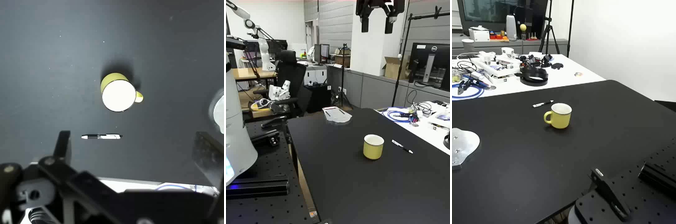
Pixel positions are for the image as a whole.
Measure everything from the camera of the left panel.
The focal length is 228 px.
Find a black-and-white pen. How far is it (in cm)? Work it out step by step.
Location: (105, 136)
Edge pixels: (80, 136), (122, 136)
Size in pixels = 122 − 80 = 42 px
Physical size ≈ 14.0 cm
Distance = focal length × physical size / size in pixels = 228 × 14.0 / 42 = 76.0 cm
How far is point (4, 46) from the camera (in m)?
0.628
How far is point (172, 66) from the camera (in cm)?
68.6
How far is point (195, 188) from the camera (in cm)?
95.7
